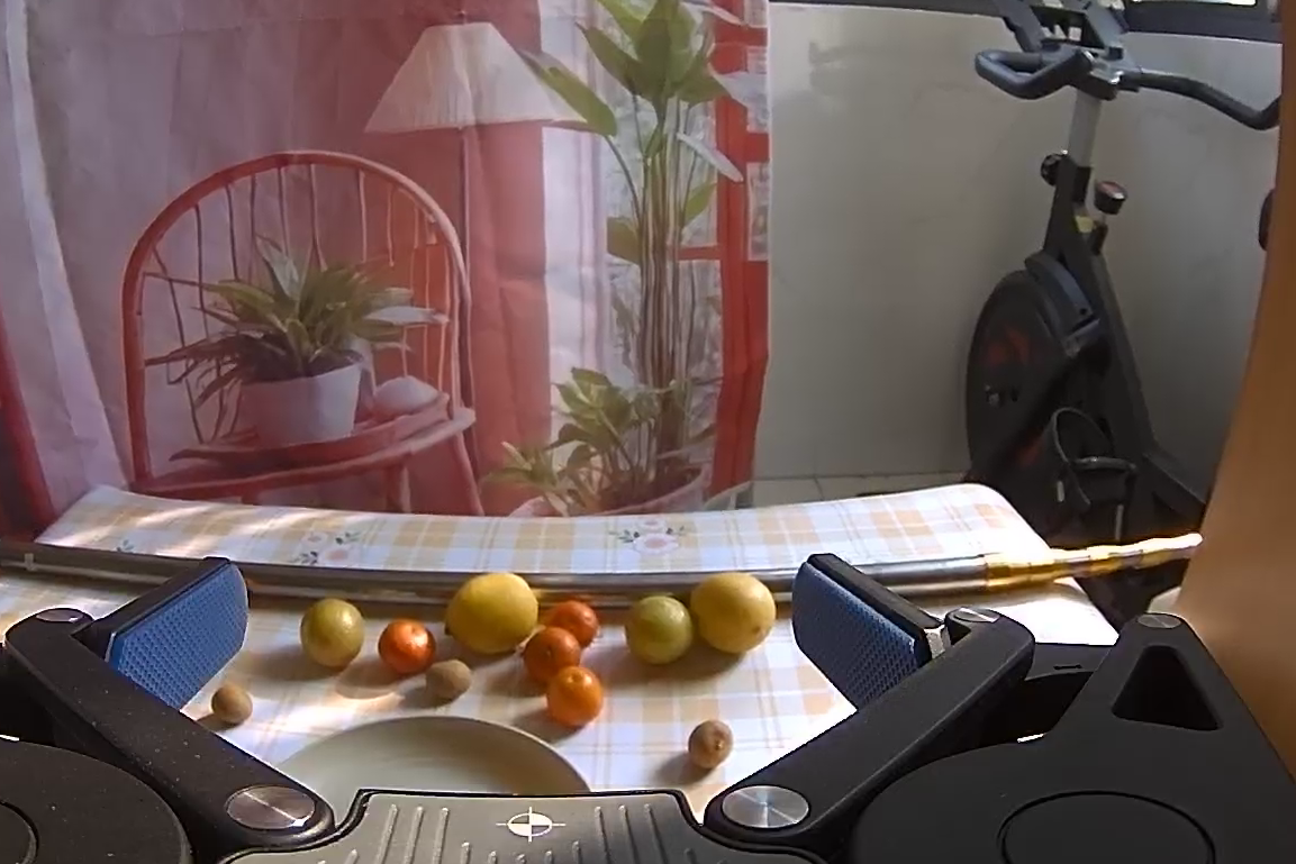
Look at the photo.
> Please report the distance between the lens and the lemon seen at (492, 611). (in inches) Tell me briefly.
The lemon seen at (492, 611) sits 21.8 in from the camera.
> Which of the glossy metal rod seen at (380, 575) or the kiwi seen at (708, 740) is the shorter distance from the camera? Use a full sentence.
Between the glossy metal rod seen at (380, 575) and the kiwi seen at (708, 740), the one closer to the camera is the kiwi.
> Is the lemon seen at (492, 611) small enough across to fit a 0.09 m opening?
yes
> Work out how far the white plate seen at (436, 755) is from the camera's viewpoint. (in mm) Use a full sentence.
In this image, the depth of the white plate seen at (436, 755) is roughly 468 mm.
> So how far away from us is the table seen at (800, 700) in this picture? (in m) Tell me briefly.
The table seen at (800, 700) sits 0.497 m from the camera.
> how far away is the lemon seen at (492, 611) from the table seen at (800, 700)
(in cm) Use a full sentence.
Going straight from the table seen at (800, 700) to the lemon seen at (492, 611) covers 21.6 cm.
